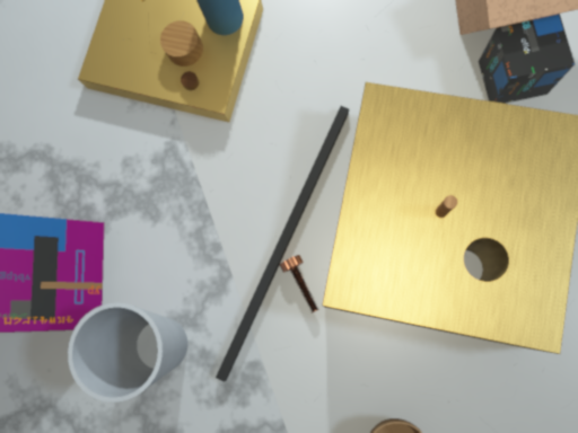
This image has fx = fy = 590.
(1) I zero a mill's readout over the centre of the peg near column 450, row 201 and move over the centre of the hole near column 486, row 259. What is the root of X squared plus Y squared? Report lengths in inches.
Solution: 1.8 inches
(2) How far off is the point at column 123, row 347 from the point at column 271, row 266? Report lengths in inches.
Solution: 5.4 inches
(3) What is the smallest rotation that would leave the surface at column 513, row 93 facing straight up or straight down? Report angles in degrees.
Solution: 90°
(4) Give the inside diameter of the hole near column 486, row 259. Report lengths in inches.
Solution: 1.2 inches
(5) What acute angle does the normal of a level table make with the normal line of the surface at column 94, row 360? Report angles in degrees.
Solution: 84°
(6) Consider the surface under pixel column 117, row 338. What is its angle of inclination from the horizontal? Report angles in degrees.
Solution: 84°
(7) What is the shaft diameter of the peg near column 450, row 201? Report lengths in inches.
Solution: 0.3 inches
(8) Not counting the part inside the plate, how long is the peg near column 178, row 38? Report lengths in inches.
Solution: 0.8 inches
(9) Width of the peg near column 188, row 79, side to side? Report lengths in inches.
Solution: 0.6 inches
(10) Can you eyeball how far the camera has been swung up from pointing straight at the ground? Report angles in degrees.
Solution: 11°
